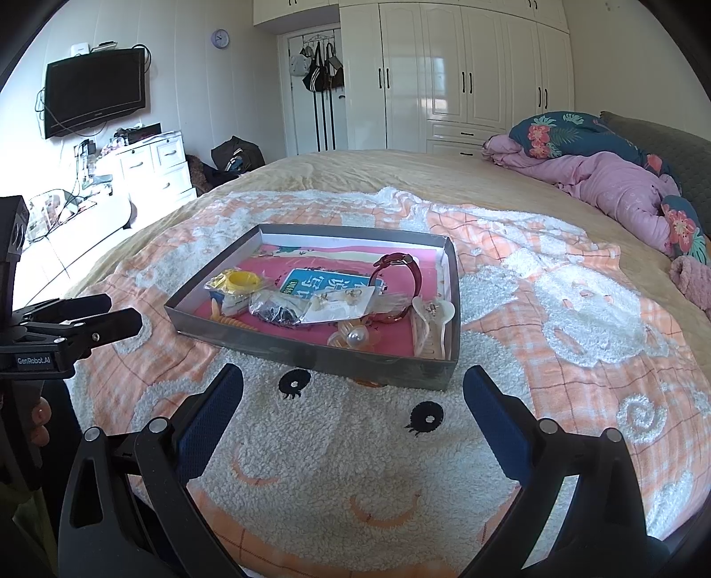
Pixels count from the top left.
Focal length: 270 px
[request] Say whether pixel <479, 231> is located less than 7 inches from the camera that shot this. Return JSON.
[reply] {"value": false}
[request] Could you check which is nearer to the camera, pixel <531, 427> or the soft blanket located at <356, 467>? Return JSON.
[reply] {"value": "pixel <531, 427>"}
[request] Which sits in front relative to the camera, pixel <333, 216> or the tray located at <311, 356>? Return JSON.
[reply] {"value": "tray located at <311, 356>"}
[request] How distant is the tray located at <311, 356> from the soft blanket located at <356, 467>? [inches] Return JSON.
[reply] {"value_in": 3.9}
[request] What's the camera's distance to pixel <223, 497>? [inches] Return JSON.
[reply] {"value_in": 5.2}
